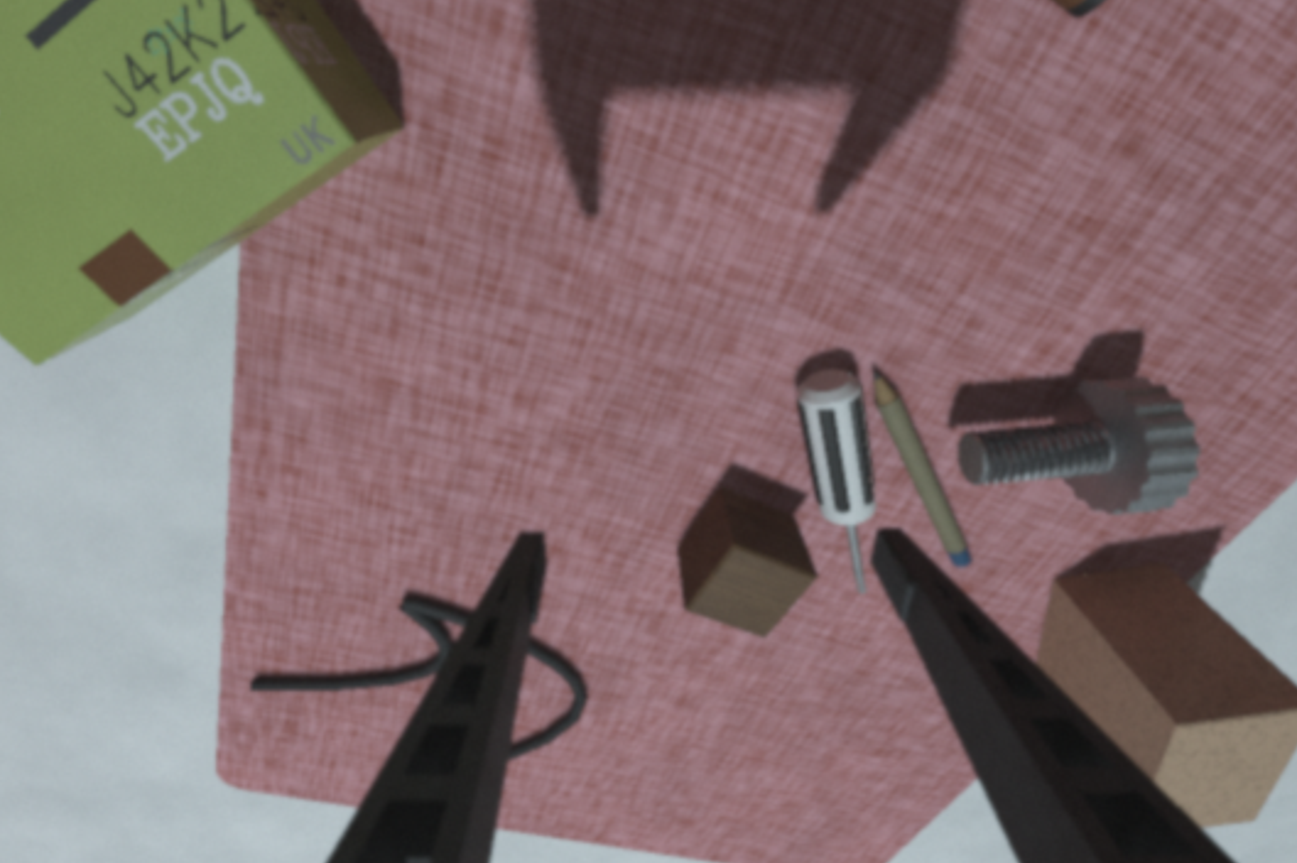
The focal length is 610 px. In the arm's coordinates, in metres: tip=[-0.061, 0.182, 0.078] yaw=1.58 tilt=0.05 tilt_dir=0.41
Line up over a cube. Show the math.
Cube: pixel (744, 565)
Going straight down, the gripper lands at: (668, 329)
Error right in the picture ≈ 0.026 m
Error up in the picture ≈ -0.077 m
Picture right, in the arm's axes = (cos(yaw), sin(yaw)) = (cos(1.58), sin(1.58)) = (-0.009, 1.000)
Picture up, in the arm's axes = (-sin(yaw), cos(yaw)) = (-1.000, -0.009)
Move = error right × picture right + error up × picture up = 0.026 × (-0.009, 1.000) + (-0.077) × (-1.000, -0.009) = (0.077, 0.027) m
New position = tip + move = (-0.061, 0.182) + (0.077, 0.027) = (0.016, 0.209) m
Distance to move = √(0.077² + 0.027²) = 0.082 m
Lined up before the move (within 0.02 m)? 0.082 ≥ 0.02, so no
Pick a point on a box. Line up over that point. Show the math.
Box: pixel (82, 69)
Going straight down, the gripper lands at: (668, 329)
Error right in the picture ≈ -0.136 m
Error up in the picture ≈ 0.081 m
Picture right, in the arm's axes = (cos(yaw), sin(yaw)) = (cos(1.58), sin(1.58)) = (-0.009, 1.000)
Picture up, in the arm's axes = (-sin(yaw), cos(yaw)) = (-1.000, -0.009)
Move = error right × picture right + error up × picture up = -0.136 × (-0.009, 1.000) + 0.081 × (-1.000, -0.009) = (-0.080, -0.137) m
New position = tip + move = (-0.061, 0.182) + (-0.080, -0.137) = (-0.141, 0.045) m
Distance to move = √((-0.080)² + (-0.137)²) = 0.159 m
Lined up before the move (within 0.02 m)? 0.159 ≥ 0.02, so no
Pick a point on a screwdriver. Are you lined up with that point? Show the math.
Screwdriver: pixel (839, 454)
Going straight down, the gripper lands at: (668, 329)
Error right in the picture ≈ 0.061 m
Error up in the picture ≈ -0.040 m
Picture right, in the arm's axes = (cos(yaw), sin(yaw)) = (cos(1.58), sin(1.58)) = (-0.009, 1.000)
Picture up, in the arm's axes = (-sin(yaw), cos(yaw)) = (-1.000, -0.009)
Move = error right × picture right + error up × picture up = 0.061 × (-0.009, 1.000) + (-0.040) × (-1.000, -0.009) = (0.039, 0.061) m
New position = tip + move = (-0.061, 0.182) + (0.039, 0.061) = (-0.022, 0.243) m
Distance to move = √(0.039² + 0.061²) = 0.072 m
Lined up (within 0.02 m)? 0.072 ≥ 0.02, so no
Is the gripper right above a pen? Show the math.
Pen: pixel (920, 471)
Going straight down, the gripper lands at: (668, 329)
Error right in the picture ≈ 0.099 m
Error up in the picture ≈ -0.058 m
Picture right, in the arm's axes = (cos(yaw), sin(yaw)) = (cos(1.58), sin(1.58)) = (-0.009, 1.000)
Picture up, in the arm's axes = (-sin(yaw), cos(yaw)) = (-1.000, -0.009)
Move = error right × picture right + error up × picture up = 0.099 × (-0.009, 1.000) + (-0.058) × (-1.000, -0.009) = (0.057, 0.100) m
New position = tip + move = (-0.061, 0.182) + (0.057, 0.100) = (-0.004, 0.282) m
Distance to move = √(0.057² + 0.100²) = 0.115 m
Lined up (within 0.02 m)? 0.115 ≥ 0.02, so no
